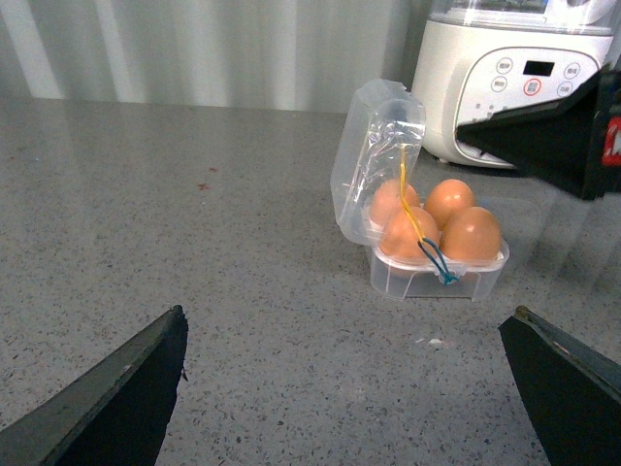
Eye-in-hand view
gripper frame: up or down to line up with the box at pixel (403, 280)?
down
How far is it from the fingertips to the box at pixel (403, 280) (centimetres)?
17.6
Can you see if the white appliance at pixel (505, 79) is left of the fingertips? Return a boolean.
False
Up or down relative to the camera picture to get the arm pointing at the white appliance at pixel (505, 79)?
up
